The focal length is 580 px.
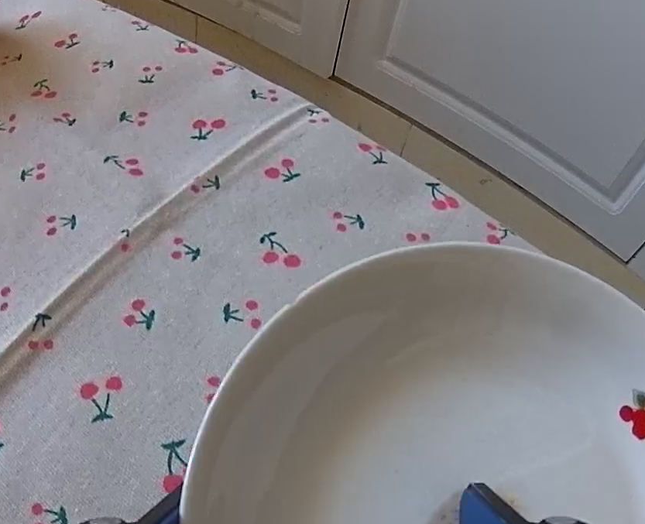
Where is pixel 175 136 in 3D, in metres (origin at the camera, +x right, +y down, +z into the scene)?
(-0.064, -0.057, 0.246)

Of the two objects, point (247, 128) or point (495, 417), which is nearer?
point (495, 417)

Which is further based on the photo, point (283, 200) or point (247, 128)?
point (247, 128)

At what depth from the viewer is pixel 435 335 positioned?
0.169 metres

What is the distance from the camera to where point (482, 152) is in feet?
2.962

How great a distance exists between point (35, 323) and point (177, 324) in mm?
51

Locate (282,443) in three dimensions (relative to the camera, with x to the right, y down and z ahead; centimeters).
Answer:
(-1.1, 4.6, 14.3)

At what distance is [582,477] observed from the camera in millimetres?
161

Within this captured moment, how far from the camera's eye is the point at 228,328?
193mm

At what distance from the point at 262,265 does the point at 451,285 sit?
0.239 feet

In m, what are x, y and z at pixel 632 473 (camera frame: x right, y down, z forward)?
(0.102, 0.066, 0.160)

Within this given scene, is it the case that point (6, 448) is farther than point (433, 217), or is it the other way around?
point (433, 217)

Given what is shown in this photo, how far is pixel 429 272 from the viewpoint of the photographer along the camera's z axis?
16.6 centimetres

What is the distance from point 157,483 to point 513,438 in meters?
0.110

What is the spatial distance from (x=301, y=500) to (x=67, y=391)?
8.6 centimetres

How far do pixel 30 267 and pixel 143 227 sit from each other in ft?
0.150

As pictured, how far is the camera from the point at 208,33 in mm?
1099

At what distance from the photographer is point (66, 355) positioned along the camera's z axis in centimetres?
17.8

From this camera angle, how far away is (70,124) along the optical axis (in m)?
0.241

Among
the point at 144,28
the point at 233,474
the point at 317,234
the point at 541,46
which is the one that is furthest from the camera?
the point at 541,46

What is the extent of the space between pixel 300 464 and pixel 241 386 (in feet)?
0.087

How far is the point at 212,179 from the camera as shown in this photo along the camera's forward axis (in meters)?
0.229

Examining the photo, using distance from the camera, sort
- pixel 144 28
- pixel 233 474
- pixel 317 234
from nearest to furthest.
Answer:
pixel 233 474, pixel 317 234, pixel 144 28
